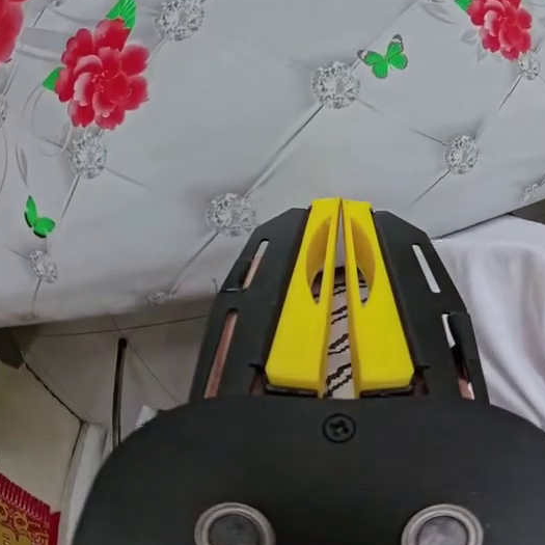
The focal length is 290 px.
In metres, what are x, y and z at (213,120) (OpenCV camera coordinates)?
(-0.042, -0.093, 0.170)

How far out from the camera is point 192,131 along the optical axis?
17.3cm

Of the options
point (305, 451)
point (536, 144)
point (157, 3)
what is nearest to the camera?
point (305, 451)

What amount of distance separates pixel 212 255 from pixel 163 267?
42 millimetres

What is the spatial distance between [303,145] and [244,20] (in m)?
0.092

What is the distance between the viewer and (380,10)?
130 mm

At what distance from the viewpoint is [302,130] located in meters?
0.172

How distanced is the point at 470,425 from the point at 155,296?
244mm

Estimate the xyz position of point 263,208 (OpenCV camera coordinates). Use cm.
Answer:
(-0.7, -4.3, 19.8)

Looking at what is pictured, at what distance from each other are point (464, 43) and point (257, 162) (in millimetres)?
181

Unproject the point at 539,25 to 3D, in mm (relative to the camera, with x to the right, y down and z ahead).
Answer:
(224, -205, 114)

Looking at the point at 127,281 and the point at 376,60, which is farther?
the point at 127,281

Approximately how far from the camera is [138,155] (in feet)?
0.593

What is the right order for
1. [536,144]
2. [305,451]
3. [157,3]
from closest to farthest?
[305,451] < [157,3] < [536,144]

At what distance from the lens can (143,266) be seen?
226 mm

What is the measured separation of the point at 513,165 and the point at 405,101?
0.126m

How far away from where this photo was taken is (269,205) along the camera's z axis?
197 mm

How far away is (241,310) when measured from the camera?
83mm

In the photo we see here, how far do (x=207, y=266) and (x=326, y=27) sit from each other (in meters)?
0.187

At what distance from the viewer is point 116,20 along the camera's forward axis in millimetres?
134

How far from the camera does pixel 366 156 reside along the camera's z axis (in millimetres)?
181

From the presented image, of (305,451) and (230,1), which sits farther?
(230,1)

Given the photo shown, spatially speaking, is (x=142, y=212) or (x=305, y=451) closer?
(x=305, y=451)
